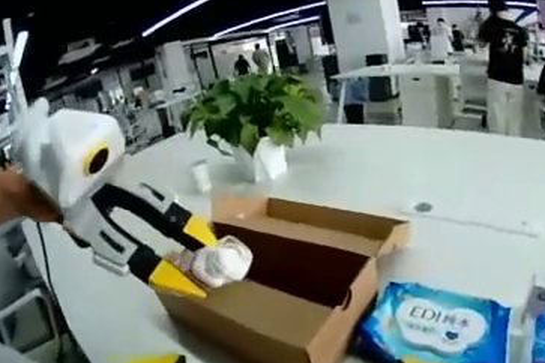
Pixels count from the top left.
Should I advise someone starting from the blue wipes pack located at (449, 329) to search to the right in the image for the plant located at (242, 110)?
no
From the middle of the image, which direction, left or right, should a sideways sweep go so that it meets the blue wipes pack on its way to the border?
right
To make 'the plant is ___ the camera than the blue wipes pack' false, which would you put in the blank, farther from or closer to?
closer to
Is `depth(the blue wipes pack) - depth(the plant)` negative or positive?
negative
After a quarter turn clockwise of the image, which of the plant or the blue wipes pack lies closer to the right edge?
the plant
